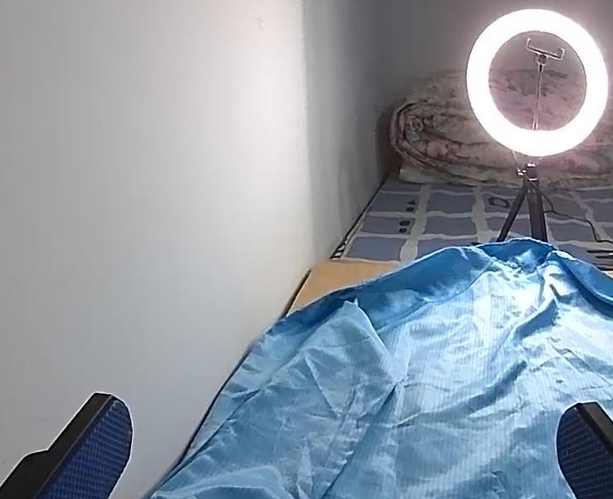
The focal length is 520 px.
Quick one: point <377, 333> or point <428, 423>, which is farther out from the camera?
point <377, 333>
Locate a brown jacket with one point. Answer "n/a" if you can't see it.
n/a
